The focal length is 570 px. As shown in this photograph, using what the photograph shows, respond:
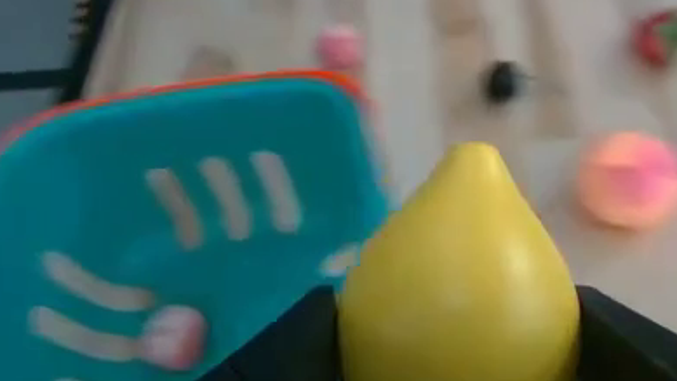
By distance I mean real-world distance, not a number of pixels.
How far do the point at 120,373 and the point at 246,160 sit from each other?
4.53 inches

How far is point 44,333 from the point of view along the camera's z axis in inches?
9.96

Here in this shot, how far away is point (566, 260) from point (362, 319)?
0.228 meters

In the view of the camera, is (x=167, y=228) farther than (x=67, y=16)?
No

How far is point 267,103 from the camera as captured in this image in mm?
259

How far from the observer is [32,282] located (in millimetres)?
255

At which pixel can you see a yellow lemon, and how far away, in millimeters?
(456, 343), 83 millimeters

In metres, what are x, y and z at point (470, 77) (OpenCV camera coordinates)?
(0.087, -0.073, 0.364)

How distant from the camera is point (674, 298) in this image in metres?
0.267

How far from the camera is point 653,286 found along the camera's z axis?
0.893 feet

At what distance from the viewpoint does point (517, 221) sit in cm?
9.1

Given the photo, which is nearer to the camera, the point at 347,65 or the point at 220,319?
the point at 220,319

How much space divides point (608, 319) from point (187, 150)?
0.733 ft

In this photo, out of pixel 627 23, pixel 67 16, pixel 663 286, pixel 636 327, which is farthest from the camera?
pixel 67 16

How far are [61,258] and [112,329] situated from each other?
0.133 feet

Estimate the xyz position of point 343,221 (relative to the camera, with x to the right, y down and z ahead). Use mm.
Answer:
(4, 16, 294)

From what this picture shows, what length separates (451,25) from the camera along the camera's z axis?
1.285ft

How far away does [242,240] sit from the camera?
1.038 feet
